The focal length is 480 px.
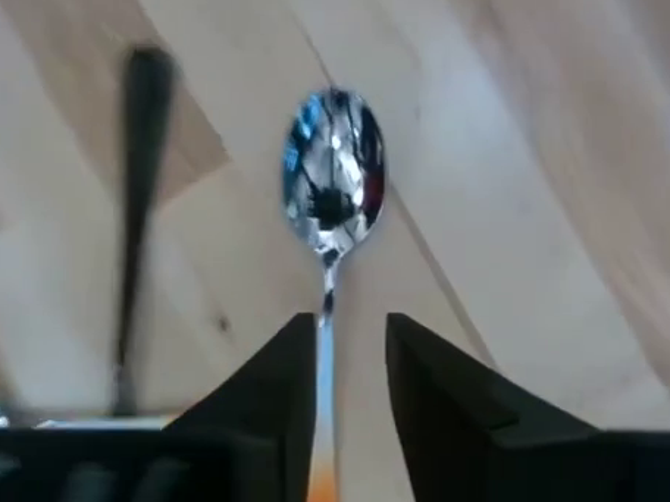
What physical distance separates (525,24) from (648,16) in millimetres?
36

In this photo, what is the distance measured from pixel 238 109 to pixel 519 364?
0.131m

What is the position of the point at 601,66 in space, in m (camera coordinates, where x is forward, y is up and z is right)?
(0.154, 0.058, 0.084)

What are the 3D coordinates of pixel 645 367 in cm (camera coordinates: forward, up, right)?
(16.2, -3.9, 10.3)

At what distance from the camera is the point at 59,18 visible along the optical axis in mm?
165

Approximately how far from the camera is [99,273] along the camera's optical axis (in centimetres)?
17.3

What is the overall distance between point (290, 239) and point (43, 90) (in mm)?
107

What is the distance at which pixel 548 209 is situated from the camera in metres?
0.160

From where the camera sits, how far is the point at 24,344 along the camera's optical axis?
0.178 m

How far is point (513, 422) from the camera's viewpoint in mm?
61

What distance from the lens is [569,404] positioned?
165mm

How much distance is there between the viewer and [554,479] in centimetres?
4.6

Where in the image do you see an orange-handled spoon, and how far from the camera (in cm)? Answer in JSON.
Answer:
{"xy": [334, 172], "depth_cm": 15.0}

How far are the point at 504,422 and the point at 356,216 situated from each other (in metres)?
0.098

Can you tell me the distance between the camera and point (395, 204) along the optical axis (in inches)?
6.41
